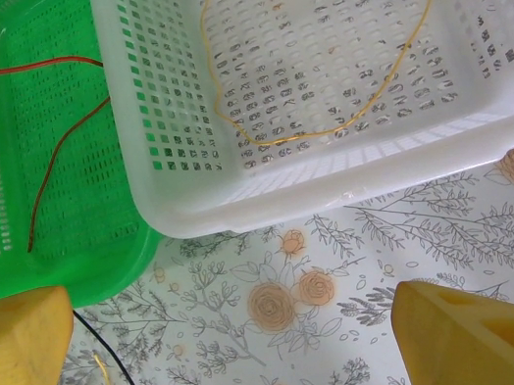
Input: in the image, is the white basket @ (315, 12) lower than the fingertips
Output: no
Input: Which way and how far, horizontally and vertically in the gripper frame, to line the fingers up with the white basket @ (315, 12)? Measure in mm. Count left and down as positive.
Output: -75, -46
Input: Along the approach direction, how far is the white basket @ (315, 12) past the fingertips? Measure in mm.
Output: 271
